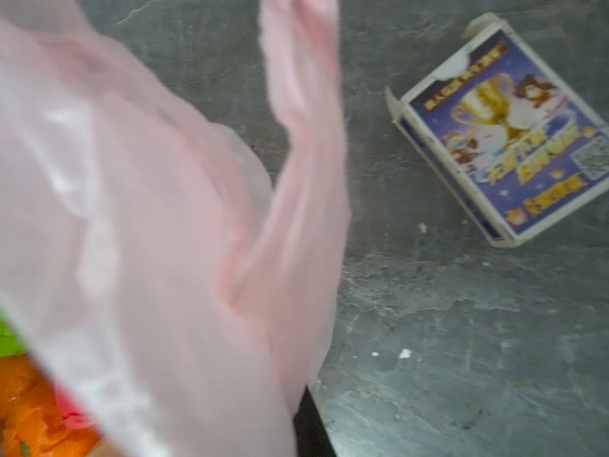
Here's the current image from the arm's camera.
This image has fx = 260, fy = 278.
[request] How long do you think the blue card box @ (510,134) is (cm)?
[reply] 9.1 cm
